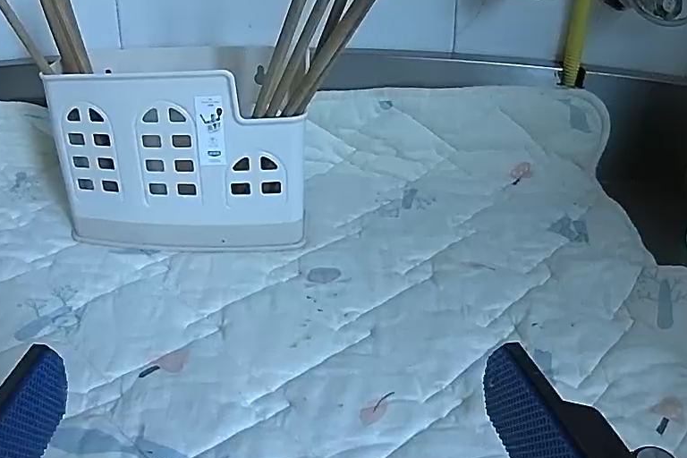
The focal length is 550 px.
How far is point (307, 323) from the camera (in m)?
0.35
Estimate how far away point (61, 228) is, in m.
0.46
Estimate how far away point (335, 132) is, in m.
0.52
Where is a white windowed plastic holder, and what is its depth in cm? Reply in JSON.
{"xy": [165, 161], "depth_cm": 39.5}
